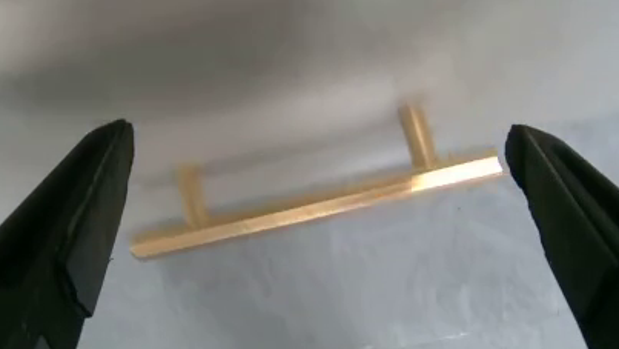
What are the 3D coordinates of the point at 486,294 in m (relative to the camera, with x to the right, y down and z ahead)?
(0.222, 0.151, 0.651)

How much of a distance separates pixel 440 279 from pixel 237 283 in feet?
0.861

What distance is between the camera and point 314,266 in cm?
66.5

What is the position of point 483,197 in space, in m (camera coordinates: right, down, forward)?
(0.226, 0.030, 0.669)

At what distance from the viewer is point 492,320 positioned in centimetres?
64.6

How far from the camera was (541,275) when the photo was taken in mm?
653

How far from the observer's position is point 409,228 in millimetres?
669

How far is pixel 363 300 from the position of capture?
65.5 cm

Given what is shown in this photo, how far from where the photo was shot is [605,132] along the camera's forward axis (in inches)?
26.66

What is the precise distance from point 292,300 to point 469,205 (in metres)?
0.262

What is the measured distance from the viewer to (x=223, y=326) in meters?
0.656

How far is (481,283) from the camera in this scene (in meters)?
0.653

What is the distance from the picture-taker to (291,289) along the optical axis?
2.169 ft

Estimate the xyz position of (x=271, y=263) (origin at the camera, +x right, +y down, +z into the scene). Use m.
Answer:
(-0.052, 0.117, 0.669)
